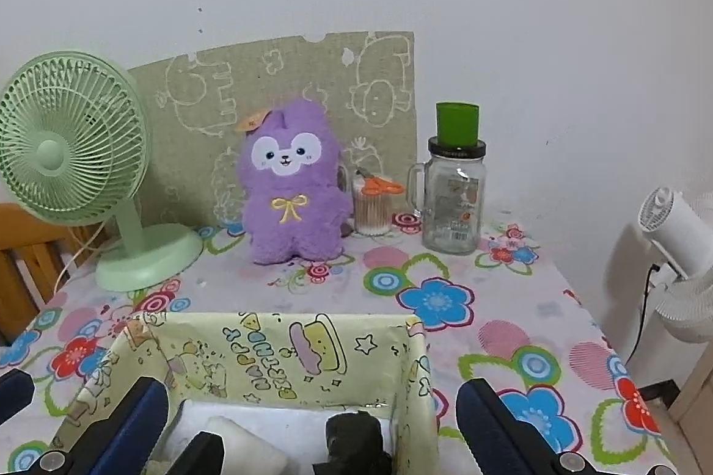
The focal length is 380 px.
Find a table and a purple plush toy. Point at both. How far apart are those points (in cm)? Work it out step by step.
Table: at (528, 299), depth ≈ 36.5 cm
Purple plush toy: at (292, 192), depth ≈ 44.9 cm
Gap across the image ≈ 29.1 cm
Depth gap = 44.9 − 36.5 = 8.4 cm
Distance = √(gap across the image² + depth gap²) = √(29.1² + 8.4²) = 30.3 cm
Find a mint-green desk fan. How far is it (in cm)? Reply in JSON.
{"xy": [81, 165], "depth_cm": 33.5}
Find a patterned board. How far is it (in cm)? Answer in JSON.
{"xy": [290, 67], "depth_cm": 47.6}
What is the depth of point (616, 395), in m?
0.239
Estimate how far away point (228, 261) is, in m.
0.503
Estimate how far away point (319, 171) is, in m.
0.458
